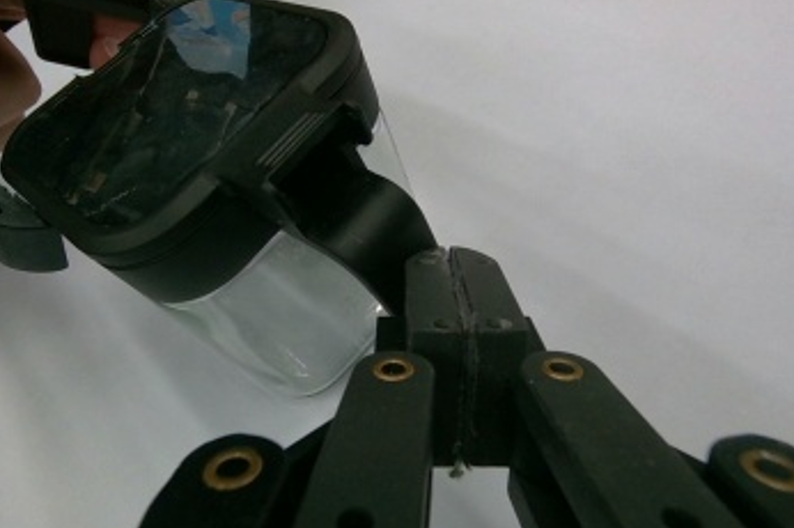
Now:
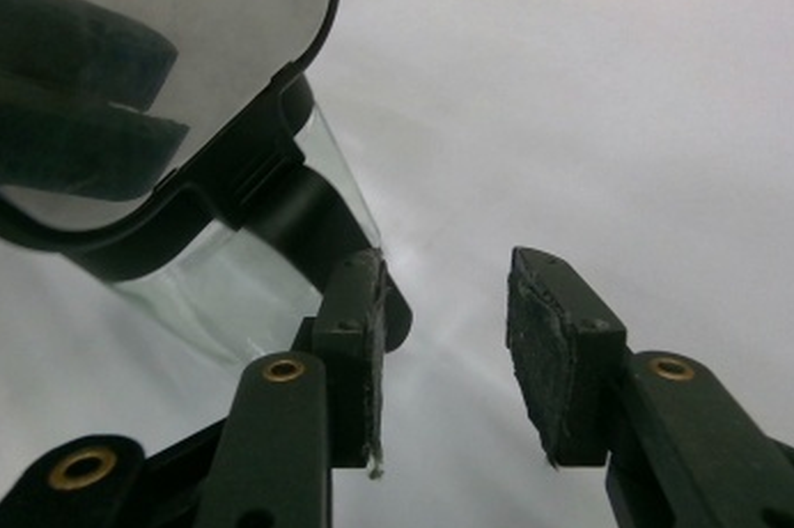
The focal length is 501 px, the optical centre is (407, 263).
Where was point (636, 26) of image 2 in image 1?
[699, 29]
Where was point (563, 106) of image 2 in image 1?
[624, 114]
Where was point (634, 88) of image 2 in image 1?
[701, 95]
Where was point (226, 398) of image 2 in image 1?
[277, 420]
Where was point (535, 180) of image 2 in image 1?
[599, 192]
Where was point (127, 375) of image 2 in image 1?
[171, 392]
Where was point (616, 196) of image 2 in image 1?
[688, 211]
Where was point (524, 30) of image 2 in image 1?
[577, 34]
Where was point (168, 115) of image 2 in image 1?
moved
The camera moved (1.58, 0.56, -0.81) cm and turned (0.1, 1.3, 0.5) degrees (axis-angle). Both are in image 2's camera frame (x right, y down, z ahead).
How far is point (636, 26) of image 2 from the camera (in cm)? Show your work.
In image 1: (699, 29)
Lens distortion: small
With the camera's turn undone = (699, 29) rotated by (-0.1, -1.3, -0.5) degrees = (682, 31)
Parallax in x = 682 - 636 = 46 px
Pixels from centre = 682 - 407 = 275 px
Depth = (focal length × move right - pixels from centre × move ahead) / parallax = (501 × 1.58 - 275 × (-0.81)) / 46 = (791.58 - (-222.75)) / 46 = 1014.33 / 46 = 22.1 cm
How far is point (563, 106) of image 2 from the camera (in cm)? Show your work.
In image 1: (624, 114)
Lens distortion: small
With the camera's turn undone = (624, 114) rotated by (-0.1, -1.3, -0.5) degrees = (609, 115)
Parallax in x = 609 - 563 = 46 px
Pixels from centre = 609 - 407 = 202 px
Depth = (focal length × move right - pixels from centre × move ahead) / parallax = (501 × 1.58 - 202 × (-0.81)) / 46 = (791.58 - (-163.62)) / 46 = 955.2 / 46 = 20.8 cm
